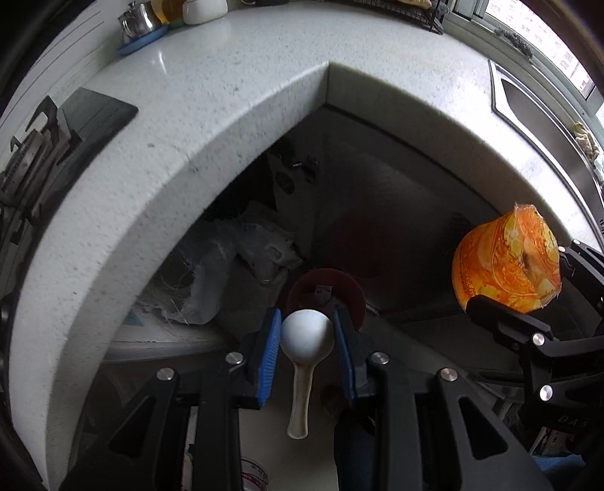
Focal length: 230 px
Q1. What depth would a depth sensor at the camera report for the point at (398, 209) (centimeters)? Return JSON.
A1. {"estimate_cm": 28.9}

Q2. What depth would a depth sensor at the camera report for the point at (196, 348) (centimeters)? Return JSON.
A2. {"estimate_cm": 38.8}

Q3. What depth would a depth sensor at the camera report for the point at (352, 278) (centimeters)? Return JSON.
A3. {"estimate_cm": 63.6}

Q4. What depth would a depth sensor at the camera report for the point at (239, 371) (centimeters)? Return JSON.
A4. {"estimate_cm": 7.2}

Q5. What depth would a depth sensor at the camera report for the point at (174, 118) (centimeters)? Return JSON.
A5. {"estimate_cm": 12.2}

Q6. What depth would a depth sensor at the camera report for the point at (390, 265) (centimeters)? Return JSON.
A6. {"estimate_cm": 44.4}

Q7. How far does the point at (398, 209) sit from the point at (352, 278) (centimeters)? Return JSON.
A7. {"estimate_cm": 36.9}

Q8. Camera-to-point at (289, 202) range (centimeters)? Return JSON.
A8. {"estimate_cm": 47.4}

